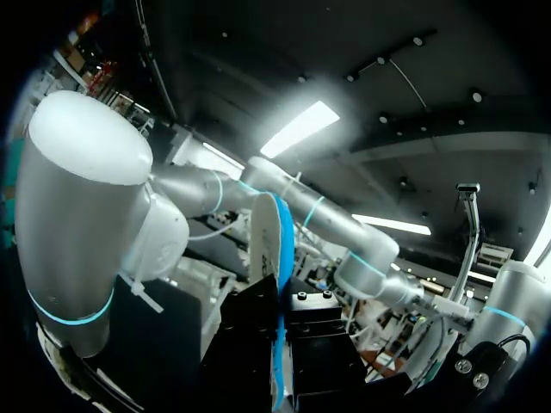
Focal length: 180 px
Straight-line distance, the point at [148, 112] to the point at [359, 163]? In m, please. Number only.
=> 5.24
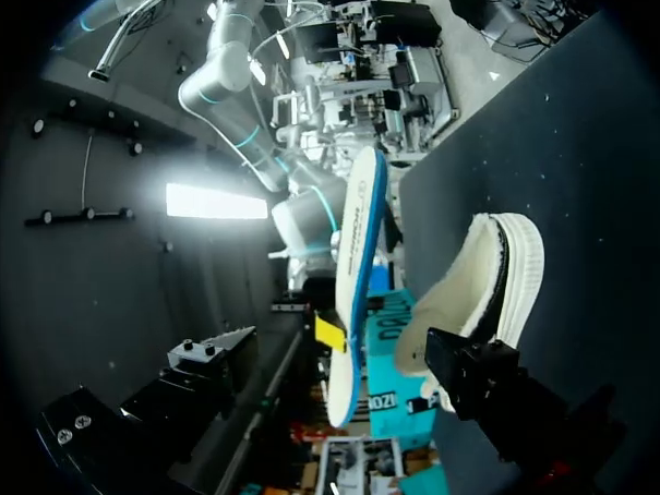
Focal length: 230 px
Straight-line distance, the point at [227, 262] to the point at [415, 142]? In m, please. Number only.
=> 3.26
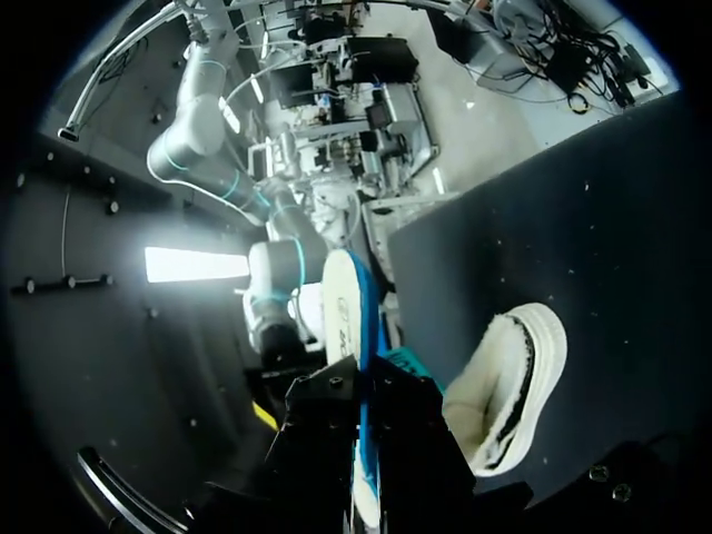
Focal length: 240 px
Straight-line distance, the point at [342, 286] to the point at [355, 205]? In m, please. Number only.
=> 1.41
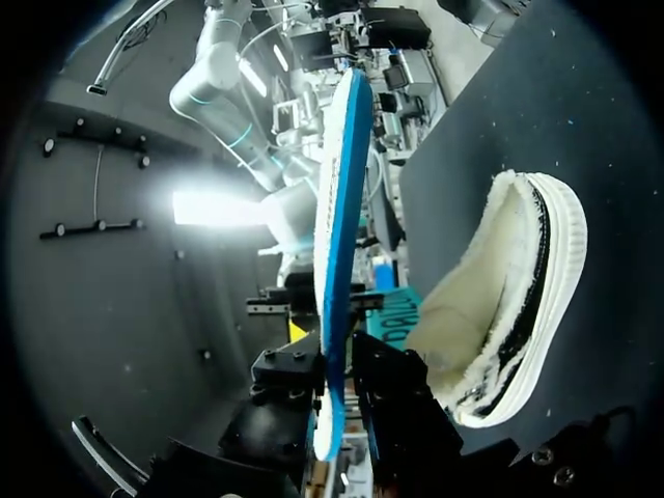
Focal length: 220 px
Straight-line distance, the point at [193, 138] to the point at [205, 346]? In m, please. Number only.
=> 2.87
